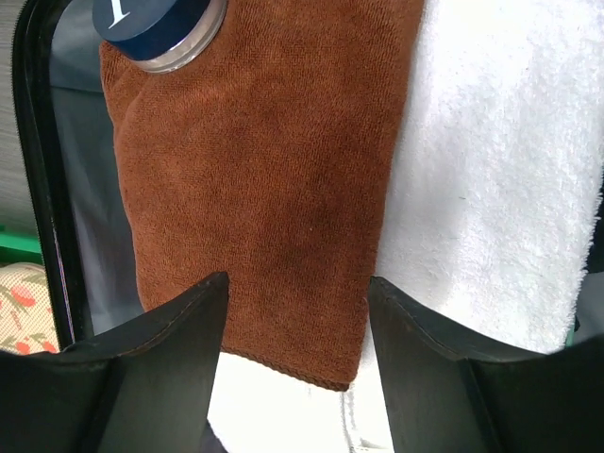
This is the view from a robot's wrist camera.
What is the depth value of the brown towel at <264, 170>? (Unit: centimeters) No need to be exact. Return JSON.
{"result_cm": 18}
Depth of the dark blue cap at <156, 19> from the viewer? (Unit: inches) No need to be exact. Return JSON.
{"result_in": 6}
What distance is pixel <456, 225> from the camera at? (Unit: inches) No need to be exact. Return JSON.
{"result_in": 6}
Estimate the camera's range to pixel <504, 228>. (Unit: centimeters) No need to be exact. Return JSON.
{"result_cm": 16}
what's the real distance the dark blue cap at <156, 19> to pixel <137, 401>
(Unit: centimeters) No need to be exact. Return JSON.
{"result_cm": 16}
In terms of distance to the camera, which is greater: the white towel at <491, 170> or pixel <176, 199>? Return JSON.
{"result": "pixel <176, 199>"}
